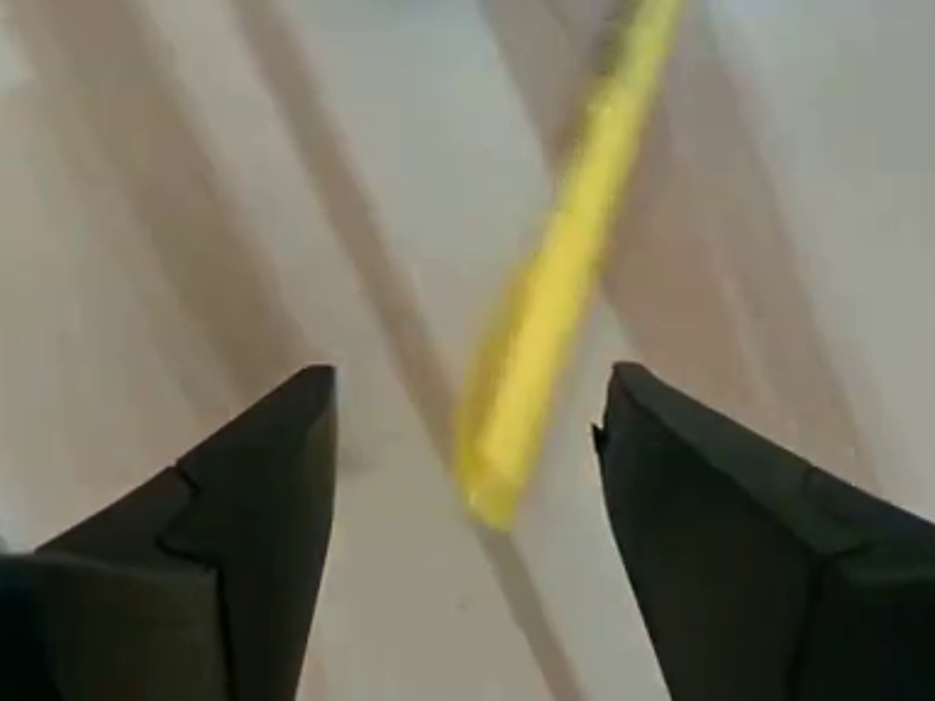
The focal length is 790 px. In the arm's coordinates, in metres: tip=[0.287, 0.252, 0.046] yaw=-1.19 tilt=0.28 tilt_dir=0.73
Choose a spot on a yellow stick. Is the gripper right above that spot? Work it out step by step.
Yellow stick: at (501, 416)
Spot straight below the gripper: (465, 332)
Gap right in the picture ~ 0.008 m
Gap up in the picture ~ -0.015 m
Picture right, in the arm's axes = (cos(yaw), sin(yaw)) = (cos(-1.19), sin(-1.19)) = (0.372, -0.928)
Picture up, in the arm's axes = (-sin(yaw), cos(yaw)) = (0.928, 0.372)
Move = gap right * picture right + gap up * picture up = 0.008 * (0.372, -0.928) + (-0.015) * (0.928, 0.372) = (-0.011, -0.013) m
Target = tip + move = (0.287, 0.252) + (-0.011, -0.013) = (0.276, 0.239) m
Distance to move = sqrt((-0.011)**2 + (-0.013)**2) = 0.017 m
Lined up (within 0.02 m)? 0.017 < 0.02, so yes
